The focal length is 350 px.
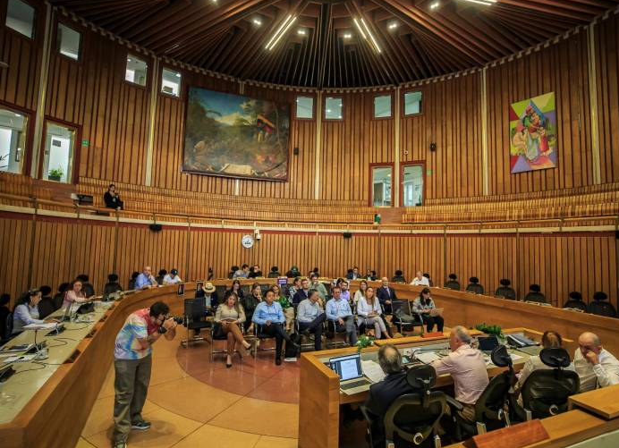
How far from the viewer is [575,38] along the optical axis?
976 centimetres

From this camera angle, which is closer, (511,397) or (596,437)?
(596,437)

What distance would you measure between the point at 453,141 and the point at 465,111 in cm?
114

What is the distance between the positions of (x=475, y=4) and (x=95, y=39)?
11138mm

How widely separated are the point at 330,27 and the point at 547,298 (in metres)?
9.91

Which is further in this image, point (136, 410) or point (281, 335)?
point (281, 335)

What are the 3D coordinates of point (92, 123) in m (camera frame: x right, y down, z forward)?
(-6.64, -3.08, 10.99)

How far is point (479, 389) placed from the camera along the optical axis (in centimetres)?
325

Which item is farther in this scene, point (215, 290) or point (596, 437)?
point (215, 290)

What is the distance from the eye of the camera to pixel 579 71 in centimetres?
968

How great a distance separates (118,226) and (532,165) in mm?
12391

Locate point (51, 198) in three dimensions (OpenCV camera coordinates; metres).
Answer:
(-6.60, -0.65, 9.27)

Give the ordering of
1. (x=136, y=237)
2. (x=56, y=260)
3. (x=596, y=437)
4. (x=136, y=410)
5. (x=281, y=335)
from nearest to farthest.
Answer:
(x=596, y=437) → (x=136, y=410) → (x=281, y=335) → (x=56, y=260) → (x=136, y=237)

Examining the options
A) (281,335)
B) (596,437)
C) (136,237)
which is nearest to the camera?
(596,437)

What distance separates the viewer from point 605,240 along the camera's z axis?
7677 mm

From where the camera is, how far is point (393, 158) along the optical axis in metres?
14.1

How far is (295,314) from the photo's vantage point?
764 cm

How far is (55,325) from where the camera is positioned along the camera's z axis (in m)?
4.23

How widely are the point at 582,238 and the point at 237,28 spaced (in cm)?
1179

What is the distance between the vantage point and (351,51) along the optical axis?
41.4ft

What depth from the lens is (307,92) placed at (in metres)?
15.0

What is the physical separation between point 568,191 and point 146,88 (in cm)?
1369

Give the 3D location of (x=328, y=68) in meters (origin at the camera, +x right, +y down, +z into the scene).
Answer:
(0.76, -6.07, 13.62)
